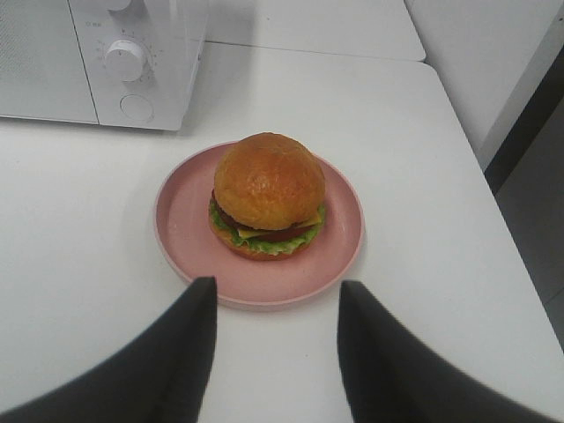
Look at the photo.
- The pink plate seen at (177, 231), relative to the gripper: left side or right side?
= left
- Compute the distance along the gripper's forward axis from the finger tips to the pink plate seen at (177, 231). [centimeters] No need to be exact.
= 29
